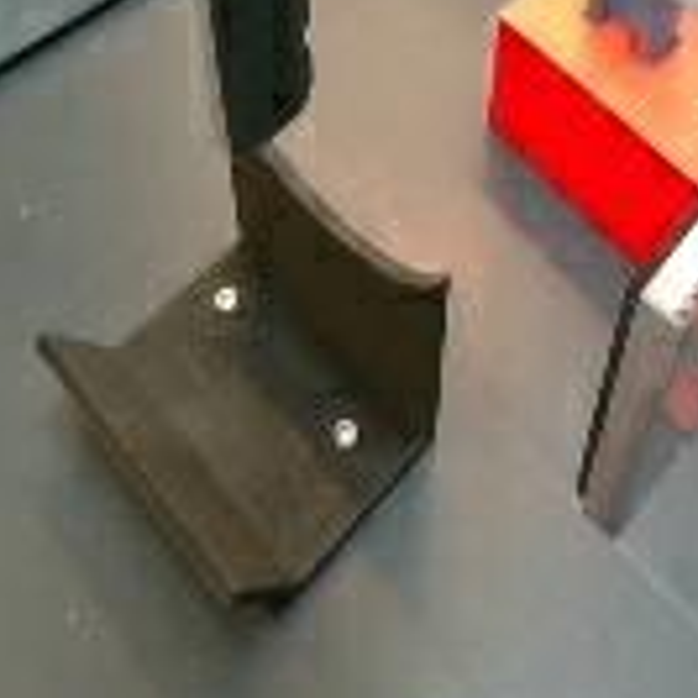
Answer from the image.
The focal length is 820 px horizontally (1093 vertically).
Input: which is nearer, pixel (x=364, y=621) or pixel (x=154, y=186)
Output: pixel (x=364, y=621)
Input: How far away does the dark grey curved block at (x=254, y=417) sit from the point where this was shot in centimeters? Round it.
Output: 34 cm
Input: Depth order question: does pixel (x=322, y=270) come after pixel (x=86, y=275) going away from the camera?
Output: no
Input: Is pixel (x=265, y=286) more than 20 cm from where the picture was taken?
Output: yes
Input: Depth of pixel (x=338, y=364) from the viewer in centimeters? Round it.
Output: 35 cm
Input: I'd like the distance from the camera to pixel (x=674, y=511). (Unit: centimeters) Round it.
Output: 32 cm
